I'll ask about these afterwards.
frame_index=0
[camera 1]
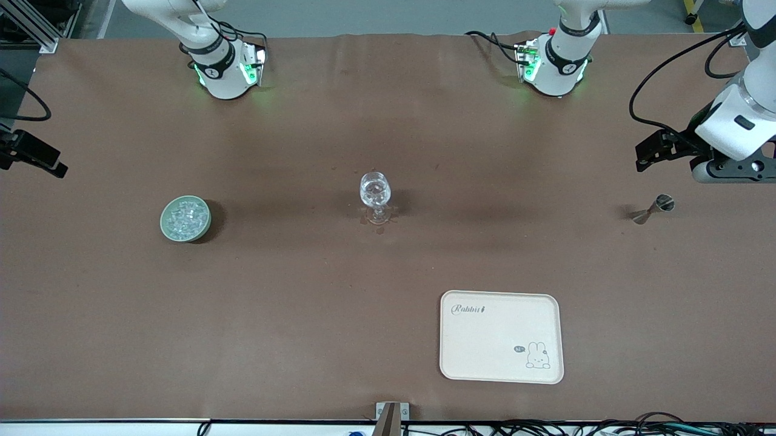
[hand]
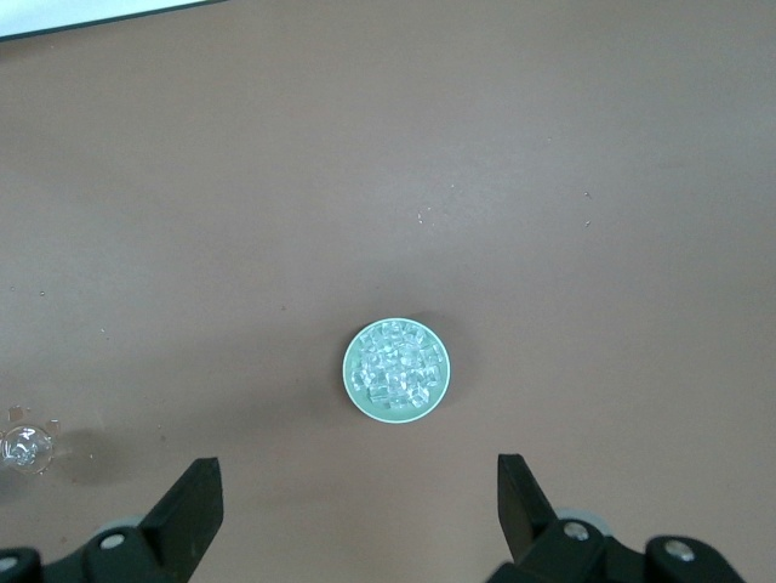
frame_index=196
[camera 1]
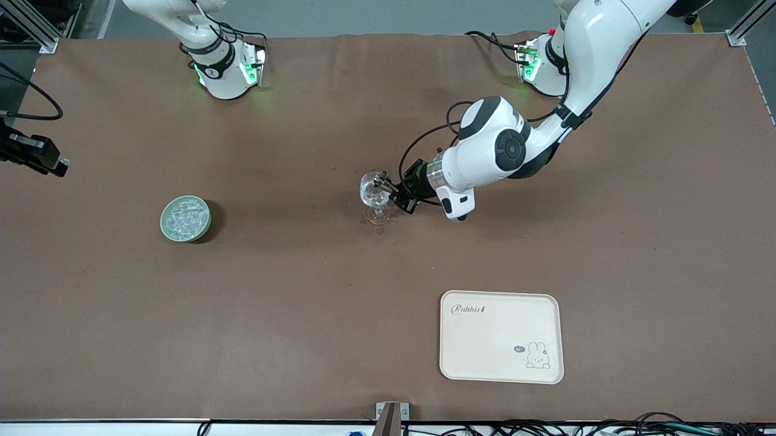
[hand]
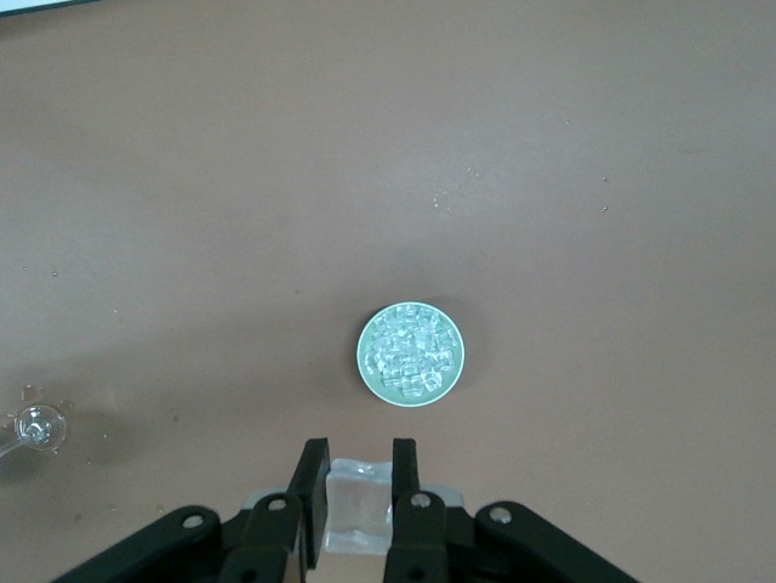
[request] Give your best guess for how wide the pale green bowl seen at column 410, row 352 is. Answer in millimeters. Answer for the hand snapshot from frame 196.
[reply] 136
